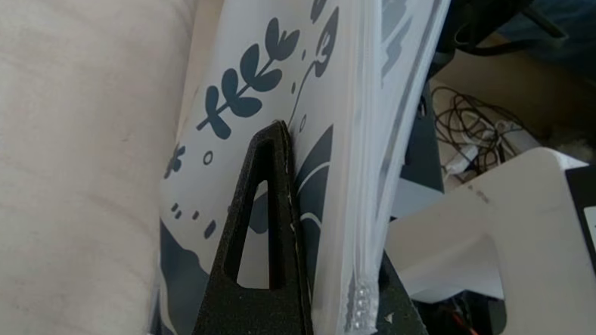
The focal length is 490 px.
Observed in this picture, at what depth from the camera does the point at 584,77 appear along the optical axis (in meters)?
1.746

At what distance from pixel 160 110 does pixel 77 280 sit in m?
0.097

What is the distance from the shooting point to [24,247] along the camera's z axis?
18.0 centimetres

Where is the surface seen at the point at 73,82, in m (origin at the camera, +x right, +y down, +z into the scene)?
(-0.107, -0.040, 0.222)

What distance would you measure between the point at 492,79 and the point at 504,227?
1.762 meters

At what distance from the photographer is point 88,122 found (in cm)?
21.8

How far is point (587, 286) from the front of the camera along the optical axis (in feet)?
0.821

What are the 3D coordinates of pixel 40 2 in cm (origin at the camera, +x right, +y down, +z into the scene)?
(-12.9, -8.3, 23.1)

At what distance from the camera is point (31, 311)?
0.566 ft

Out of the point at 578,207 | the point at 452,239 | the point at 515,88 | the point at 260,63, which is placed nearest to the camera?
the point at 260,63

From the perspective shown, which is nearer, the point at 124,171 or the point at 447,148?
the point at 124,171

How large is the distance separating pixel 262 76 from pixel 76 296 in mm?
114

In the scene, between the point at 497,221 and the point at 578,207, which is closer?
the point at 578,207

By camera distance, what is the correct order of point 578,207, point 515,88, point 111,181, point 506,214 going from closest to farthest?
point 111,181
point 578,207
point 506,214
point 515,88

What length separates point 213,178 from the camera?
16.4 cm

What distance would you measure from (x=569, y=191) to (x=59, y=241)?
254 mm

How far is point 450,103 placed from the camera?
1.885m

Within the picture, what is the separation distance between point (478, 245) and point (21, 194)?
0.267 meters

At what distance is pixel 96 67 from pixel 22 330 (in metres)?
0.127

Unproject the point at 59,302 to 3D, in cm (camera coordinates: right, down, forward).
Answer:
(-9.1, 5.2, 17.9)

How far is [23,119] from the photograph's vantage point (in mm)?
201

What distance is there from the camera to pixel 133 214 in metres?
0.215
